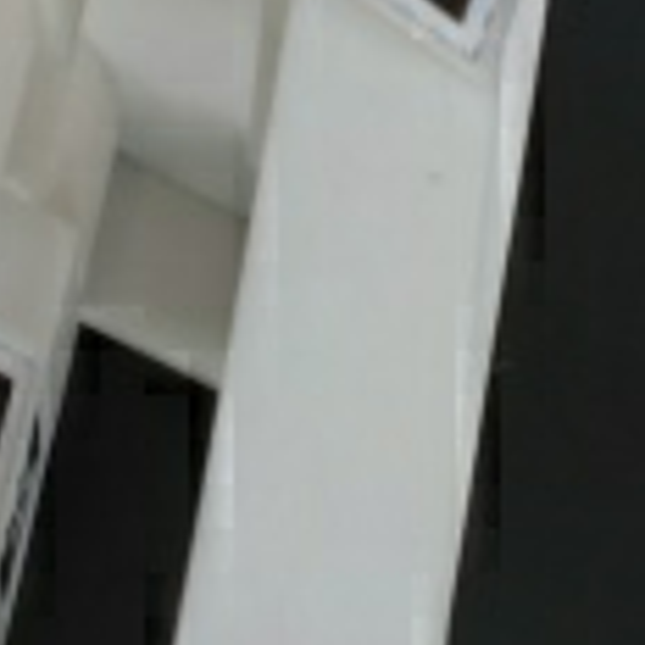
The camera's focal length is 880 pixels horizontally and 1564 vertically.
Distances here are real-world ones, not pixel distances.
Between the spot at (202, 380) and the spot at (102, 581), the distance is 4.0 cm.
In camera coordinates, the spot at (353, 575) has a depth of 11.4 cm.
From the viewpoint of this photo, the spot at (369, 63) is 13.0 cm away.
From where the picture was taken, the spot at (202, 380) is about 23.0 cm away.
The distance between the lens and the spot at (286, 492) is 11.5 cm.
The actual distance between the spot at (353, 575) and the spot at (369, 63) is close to 4.4 cm.
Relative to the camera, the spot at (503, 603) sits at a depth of 23.6 cm.
